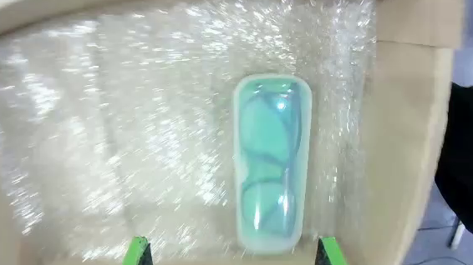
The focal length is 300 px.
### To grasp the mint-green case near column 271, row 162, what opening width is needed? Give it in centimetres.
5.9 centimetres

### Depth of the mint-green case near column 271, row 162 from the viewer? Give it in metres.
0.237 metres

